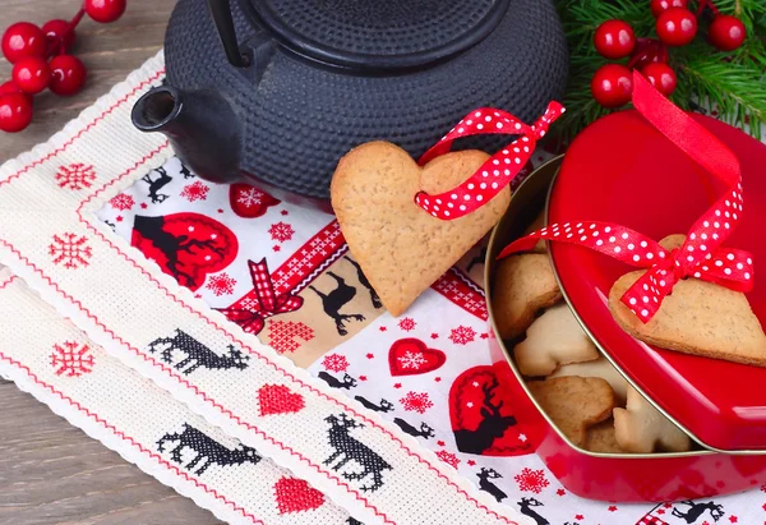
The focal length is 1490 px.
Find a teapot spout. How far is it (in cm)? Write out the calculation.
Location: (194, 129)
Edge pixels: (146, 93), (241, 175)
Span in pixels = √((241 - 146)² + (175 - 93)²) = 125 px
Physical span ≈ 5.0 cm
Distance = focal length × physical span / span in pixels = 1490 × 5.0 / 125 = 59.6 cm
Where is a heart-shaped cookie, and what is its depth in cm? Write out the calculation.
Location: (401, 221)
Edge pixels: (363, 144), (439, 276)
Span in pixels = √((439 - 363)² + (276 - 144)²) = 152 px
Physical span ≈ 6.0 cm
Distance = focal length × physical span / span in pixels = 1490 × 6.0 / 152 = 58.8 cm
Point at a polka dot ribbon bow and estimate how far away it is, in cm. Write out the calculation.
Location: (700, 234)
Edge pixels: (631, 311), (705, 129)
Span in pixels = √((705 - 631)² + (311 - 129)²) = 196 px
Physical span ≈ 7.0 cm
Distance = focal length × physical span / span in pixels = 1490 × 7.0 / 196 = 53.2 cm
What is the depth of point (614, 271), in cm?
53.3
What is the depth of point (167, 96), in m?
0.587
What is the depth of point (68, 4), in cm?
73.3
